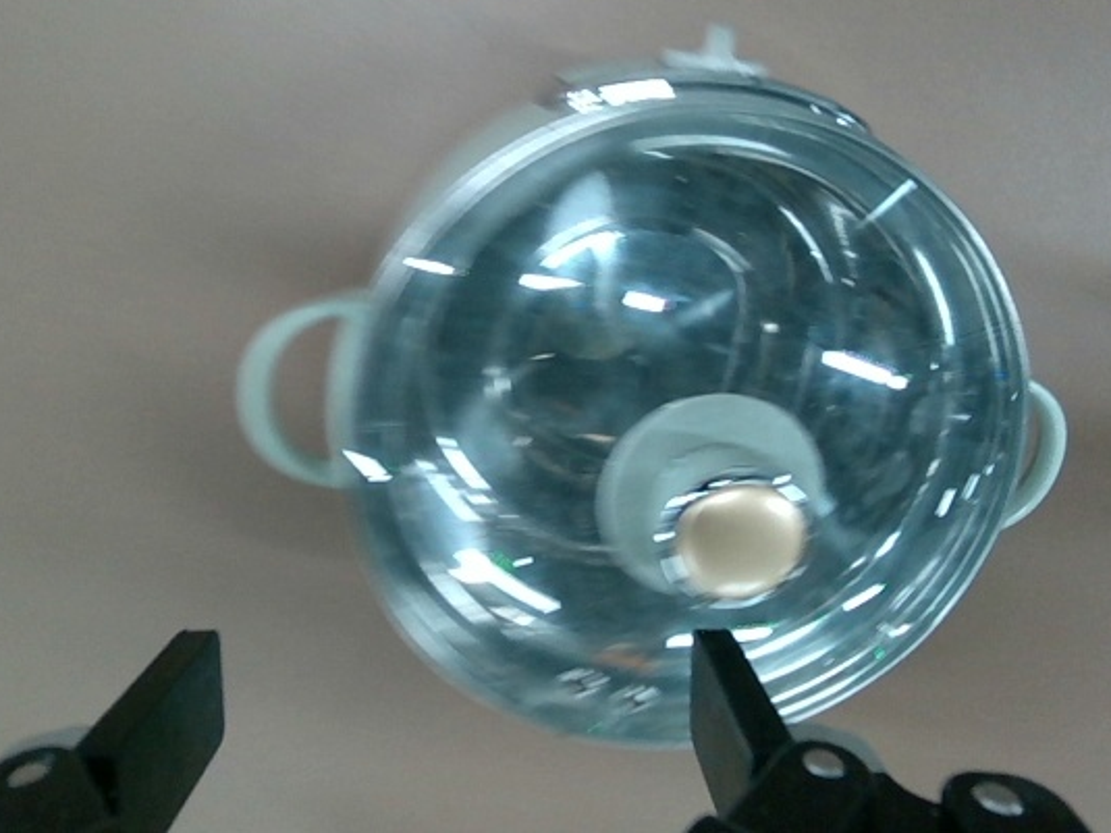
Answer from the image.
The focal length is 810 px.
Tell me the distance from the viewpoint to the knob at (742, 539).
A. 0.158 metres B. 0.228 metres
B.
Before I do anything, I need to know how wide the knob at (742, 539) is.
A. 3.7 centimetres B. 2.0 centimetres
A.
